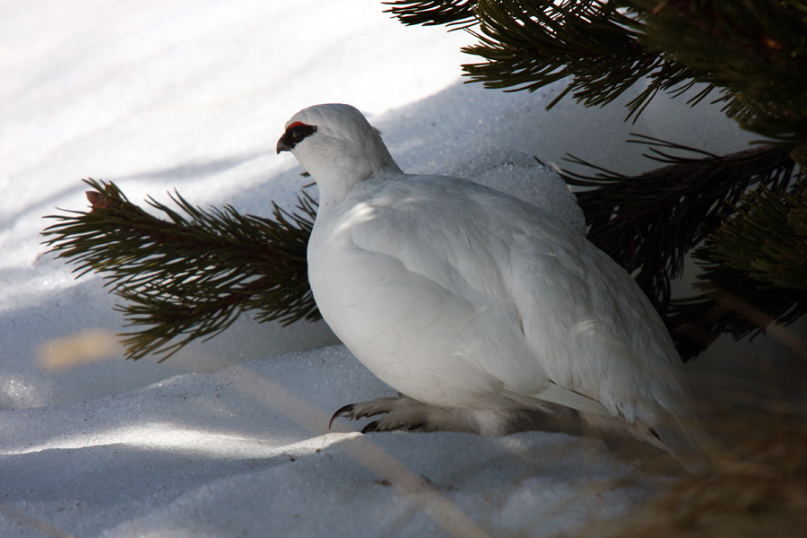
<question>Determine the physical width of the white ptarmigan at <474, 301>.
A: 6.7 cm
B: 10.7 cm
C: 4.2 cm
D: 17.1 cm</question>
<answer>D: 17.1 cm</answer>
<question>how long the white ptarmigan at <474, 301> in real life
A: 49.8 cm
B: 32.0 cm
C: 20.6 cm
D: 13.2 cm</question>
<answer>B: 32.0 cm</answer>
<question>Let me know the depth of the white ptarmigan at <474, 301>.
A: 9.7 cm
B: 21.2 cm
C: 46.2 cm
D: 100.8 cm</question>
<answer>C: 46.2 cm</answer>
